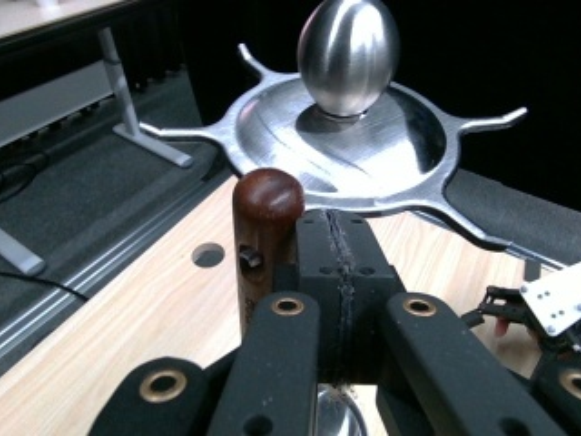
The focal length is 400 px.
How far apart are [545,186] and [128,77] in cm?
216.1

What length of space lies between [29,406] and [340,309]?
0.515 metres

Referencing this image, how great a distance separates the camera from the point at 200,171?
1.803 m

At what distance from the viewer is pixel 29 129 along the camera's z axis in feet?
5.160

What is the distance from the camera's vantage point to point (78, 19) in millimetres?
1028

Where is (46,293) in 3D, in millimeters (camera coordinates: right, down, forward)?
(-830, 256, 1339)

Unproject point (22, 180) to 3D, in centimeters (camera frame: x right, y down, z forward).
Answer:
(-118.1, -16.4, 173.7)

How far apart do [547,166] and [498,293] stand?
3.629ft

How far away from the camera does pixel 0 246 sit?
4.663 feet

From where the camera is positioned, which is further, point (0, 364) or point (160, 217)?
point (160, 217)

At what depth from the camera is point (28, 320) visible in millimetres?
1267

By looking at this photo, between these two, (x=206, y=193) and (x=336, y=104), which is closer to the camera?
(x=336, y=104)

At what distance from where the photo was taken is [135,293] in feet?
1.820

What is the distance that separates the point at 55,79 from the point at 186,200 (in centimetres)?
70.6

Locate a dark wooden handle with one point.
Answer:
[265,226]

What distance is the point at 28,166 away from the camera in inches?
71.00

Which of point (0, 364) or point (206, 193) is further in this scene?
point (206, 193)

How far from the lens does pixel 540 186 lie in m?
1.392
